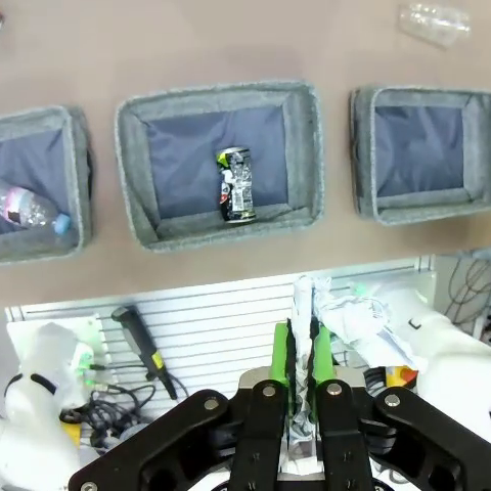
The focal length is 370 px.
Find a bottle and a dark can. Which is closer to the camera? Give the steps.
Bottle: pixel (25, 209), depth ~ 47.5 cm
Dark can: pixel (233, 161), depth ~ 53.0 cm
Comparison: 47.5 < 53.0
Closer: bottle
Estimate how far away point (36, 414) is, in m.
0.479
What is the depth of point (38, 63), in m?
0.451
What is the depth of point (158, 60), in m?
0.500
